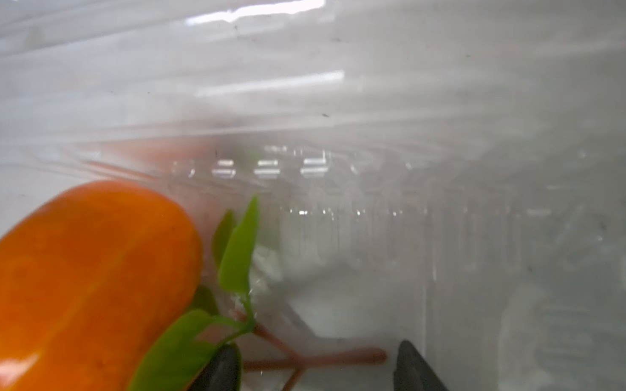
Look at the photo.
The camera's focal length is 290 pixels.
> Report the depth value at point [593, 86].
Around 0.084m.
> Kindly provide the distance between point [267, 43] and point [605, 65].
Around 0.109m.
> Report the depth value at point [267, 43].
Around 0.109m.
